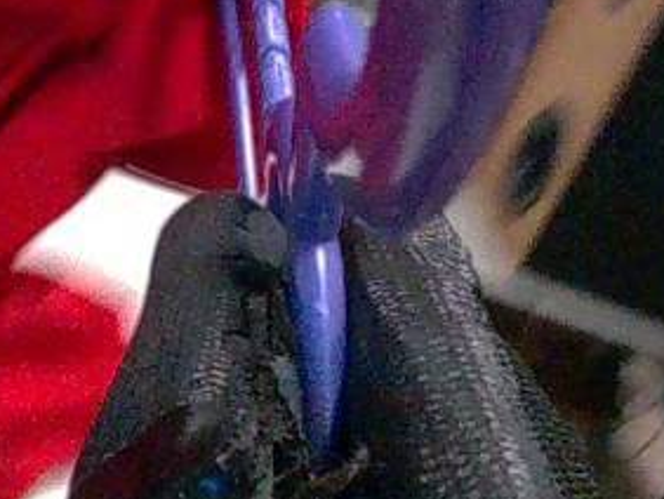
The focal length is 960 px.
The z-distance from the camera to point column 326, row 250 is 7cm.
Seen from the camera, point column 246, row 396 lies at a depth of 6cm.
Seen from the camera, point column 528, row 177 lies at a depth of 93cm.
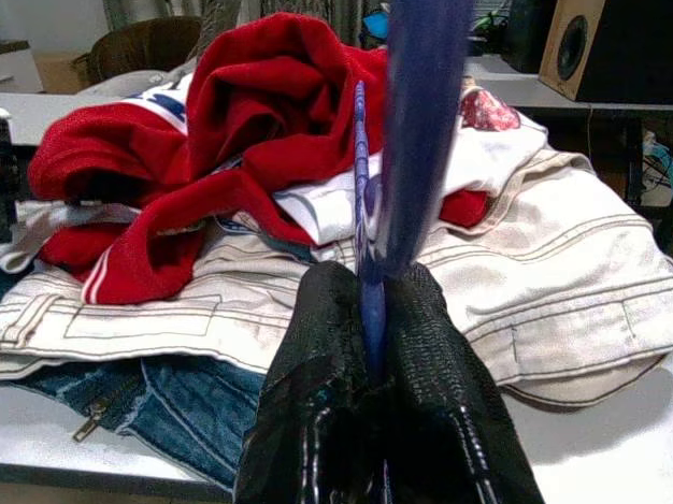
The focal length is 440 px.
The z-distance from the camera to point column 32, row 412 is 22cm.
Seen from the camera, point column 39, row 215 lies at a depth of 26cm.
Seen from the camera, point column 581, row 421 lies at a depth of 22cm.
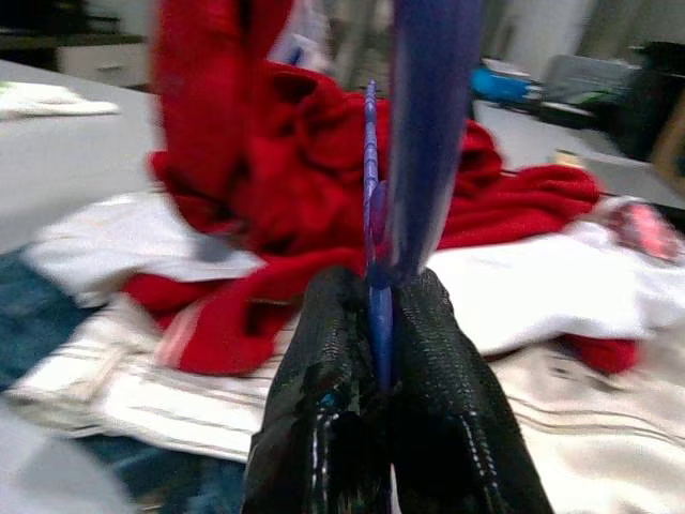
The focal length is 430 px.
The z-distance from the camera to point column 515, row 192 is 25cm.
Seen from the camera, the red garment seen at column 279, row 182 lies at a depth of 22cm.
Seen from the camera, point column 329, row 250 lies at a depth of 21cm.
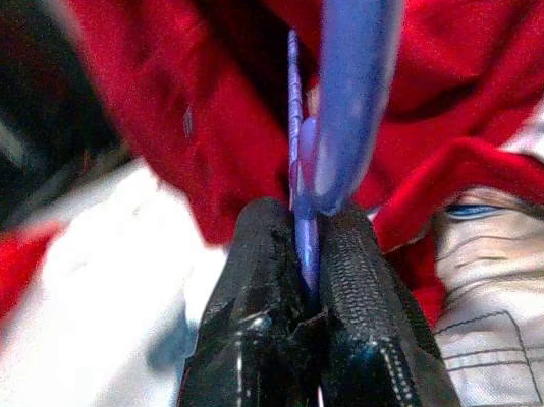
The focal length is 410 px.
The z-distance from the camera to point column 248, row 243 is 7cm.
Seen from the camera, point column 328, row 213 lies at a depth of 6cm.
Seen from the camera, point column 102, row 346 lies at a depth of 42cm.
